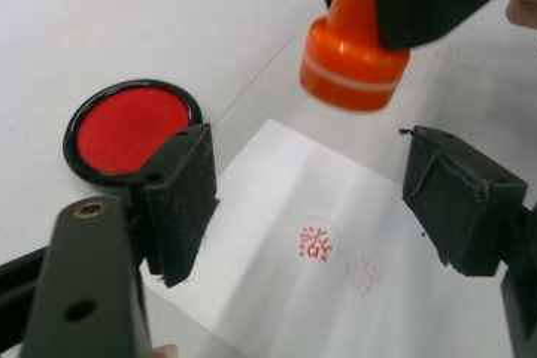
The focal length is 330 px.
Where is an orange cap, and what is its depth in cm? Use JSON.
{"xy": [351, 70], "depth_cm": 7.5}
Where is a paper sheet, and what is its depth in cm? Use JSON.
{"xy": [321, 281], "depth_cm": 14.0}
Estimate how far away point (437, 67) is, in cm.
21.1
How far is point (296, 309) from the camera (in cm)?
13.4
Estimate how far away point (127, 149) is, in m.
0.16
